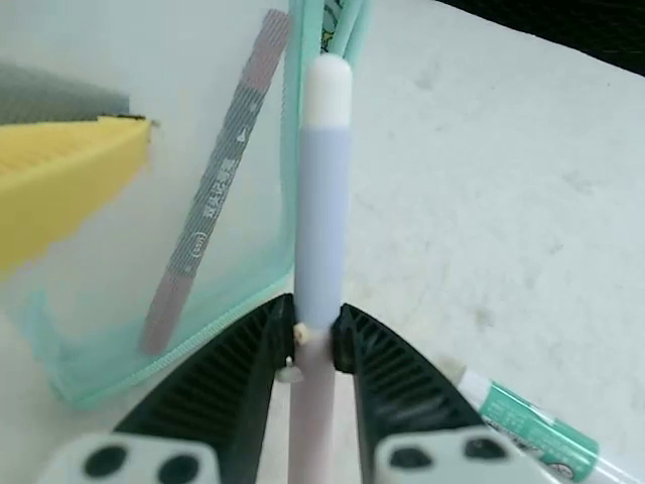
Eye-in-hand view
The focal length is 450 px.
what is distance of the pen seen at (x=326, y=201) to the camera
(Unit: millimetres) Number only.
107
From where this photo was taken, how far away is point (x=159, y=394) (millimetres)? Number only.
87
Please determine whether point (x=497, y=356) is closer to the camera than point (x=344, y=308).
No.
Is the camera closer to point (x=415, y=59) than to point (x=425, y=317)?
No.
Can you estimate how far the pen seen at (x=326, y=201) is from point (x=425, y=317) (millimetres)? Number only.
146
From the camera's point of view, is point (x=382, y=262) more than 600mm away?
No.
